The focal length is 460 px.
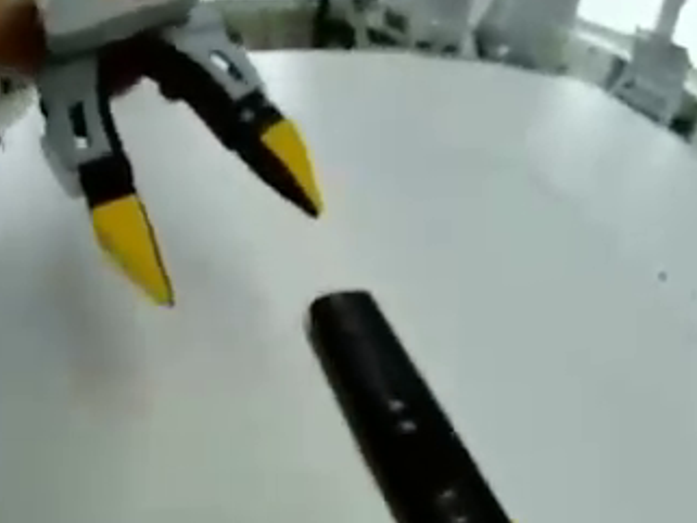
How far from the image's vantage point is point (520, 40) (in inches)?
82.97

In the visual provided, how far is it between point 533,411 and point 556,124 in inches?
21.17

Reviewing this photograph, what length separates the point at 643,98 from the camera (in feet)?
7.584

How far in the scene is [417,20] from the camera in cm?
223.4

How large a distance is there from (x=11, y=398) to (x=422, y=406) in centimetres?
21.8

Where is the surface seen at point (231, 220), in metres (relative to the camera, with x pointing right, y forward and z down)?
(-0.086, 0.332, -0.032)

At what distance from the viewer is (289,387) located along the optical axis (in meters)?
0.221

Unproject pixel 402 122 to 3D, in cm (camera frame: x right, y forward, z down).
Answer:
(6.1, 52.2, -16.5)

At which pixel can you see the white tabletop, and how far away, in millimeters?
(691, 422), 219 millimeters

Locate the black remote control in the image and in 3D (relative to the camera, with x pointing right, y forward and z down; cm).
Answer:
(407,456), at (2.5, 18.4, 8.4)

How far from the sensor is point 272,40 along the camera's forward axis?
2006 millimetres

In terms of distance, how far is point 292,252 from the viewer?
306 millimetres

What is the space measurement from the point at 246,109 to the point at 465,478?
0.196m

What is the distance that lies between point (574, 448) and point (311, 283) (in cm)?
18.1

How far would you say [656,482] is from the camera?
0.185 m

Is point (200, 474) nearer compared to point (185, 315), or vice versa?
point (200, 474)

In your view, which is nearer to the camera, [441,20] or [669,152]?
[669,152]

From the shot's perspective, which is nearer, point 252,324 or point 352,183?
point 252,324

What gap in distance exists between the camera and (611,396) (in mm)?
233
